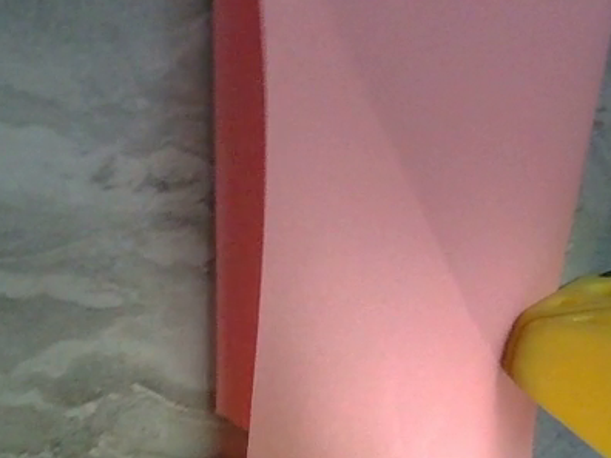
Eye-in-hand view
Prompt: Estimate how far from the lens pixel x=227, y=421 is. (Unit: mm)
Response: About 89 mm.

Prompt: Estimate how far from the lens pixel x=290, y=441 is. (Unit: mm)
Response: About 94 mm.

Prompt: Estimate how far from the lens pixel x=144, y=33 is. (Unit: mm)
Response: About 69 mm.

